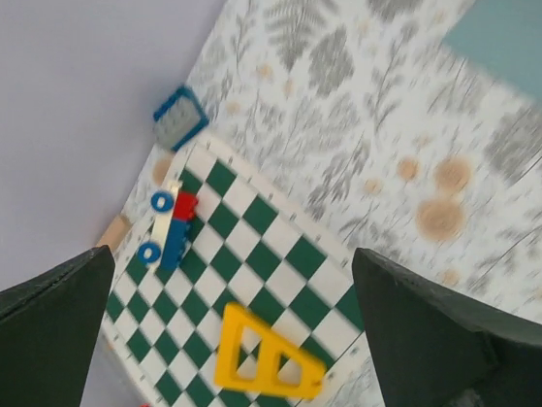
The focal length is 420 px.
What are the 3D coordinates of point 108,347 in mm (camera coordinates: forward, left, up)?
(624, 253, -223)

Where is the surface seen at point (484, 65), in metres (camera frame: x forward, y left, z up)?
(0.383, -0.187, 0.121)

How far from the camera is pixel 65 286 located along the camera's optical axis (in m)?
0.105

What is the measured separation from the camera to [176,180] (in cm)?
54.5

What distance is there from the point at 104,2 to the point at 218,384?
1.446 feet

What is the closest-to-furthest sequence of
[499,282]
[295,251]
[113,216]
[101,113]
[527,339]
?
[527,339] < [499,282] < [295,251] < [101,113] < [113,216]

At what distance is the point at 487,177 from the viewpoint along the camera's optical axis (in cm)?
37.5

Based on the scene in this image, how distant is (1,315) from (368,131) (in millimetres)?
393

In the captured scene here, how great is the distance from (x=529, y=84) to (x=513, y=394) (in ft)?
1.214

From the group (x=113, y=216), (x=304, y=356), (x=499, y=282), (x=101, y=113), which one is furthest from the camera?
(x=113, y=216)

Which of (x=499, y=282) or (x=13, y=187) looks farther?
(x=13, y=187)

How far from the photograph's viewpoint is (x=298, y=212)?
0.460 meters

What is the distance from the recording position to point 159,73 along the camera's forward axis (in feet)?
1.756

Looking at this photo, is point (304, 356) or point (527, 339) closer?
point (527, 339)

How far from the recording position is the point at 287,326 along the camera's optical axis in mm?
454

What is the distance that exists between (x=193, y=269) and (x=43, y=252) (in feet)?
0.709

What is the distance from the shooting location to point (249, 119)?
50.4 cm

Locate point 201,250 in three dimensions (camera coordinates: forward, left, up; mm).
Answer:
(523, 89, -59)

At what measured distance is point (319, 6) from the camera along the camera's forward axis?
0.469 m

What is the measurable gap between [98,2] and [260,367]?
42.6 centimetres

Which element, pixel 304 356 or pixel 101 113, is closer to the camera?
pixel 304 356

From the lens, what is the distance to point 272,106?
48.9 cm

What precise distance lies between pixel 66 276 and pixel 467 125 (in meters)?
0.371
